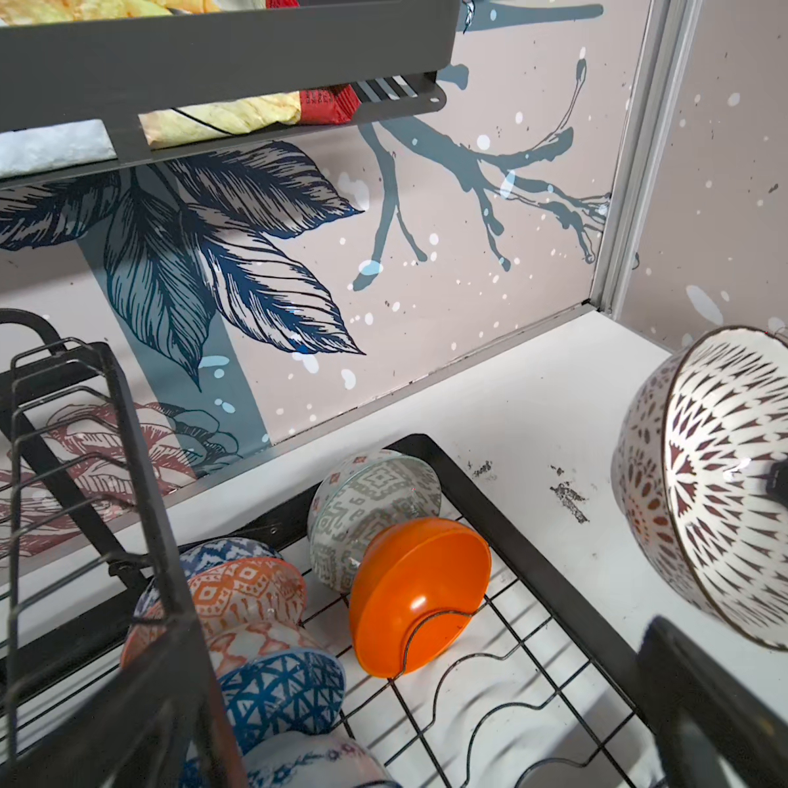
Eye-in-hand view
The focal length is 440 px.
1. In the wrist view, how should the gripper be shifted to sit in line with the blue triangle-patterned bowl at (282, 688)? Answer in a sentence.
You'd go 7.3 cm to the left and 15.9 cm down.
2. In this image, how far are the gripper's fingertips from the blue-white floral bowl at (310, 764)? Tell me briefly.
16.8 cm from the fingertips.
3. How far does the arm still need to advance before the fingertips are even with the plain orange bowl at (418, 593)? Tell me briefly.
Roughly 16.1 cm.
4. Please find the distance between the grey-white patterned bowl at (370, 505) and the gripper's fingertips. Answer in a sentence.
I estimate 24.9 cm.
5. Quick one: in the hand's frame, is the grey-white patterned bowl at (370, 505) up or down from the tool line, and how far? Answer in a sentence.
The TCP, moving up or down in the gripper's own frame to center on the grey-white patterned bowl at (370, 505), needs to go 14.1 cm down.
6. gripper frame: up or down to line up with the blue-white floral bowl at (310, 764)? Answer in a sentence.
In the tool frame, the vertical direction toward the blue-white floral bowl at (310, 764) is down.
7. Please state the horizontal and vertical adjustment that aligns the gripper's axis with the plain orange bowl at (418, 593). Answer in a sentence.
The alignment correction needed for the plain orange bowl at (418, 593) in gripper coordinates is 0.3 cm to the right and 18.2 cm down.
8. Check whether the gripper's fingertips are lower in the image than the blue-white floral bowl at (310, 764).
No.
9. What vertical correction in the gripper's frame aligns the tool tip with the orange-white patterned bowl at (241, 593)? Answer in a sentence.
For the arm to point straight at the orange-white patterned bowl at (241, 593), its up/down shift in the gripper's frame is 14.8 cm down.
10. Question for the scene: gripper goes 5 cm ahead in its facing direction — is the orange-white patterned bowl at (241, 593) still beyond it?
yes
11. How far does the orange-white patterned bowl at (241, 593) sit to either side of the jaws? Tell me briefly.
Close to 10.9 cm to the left.
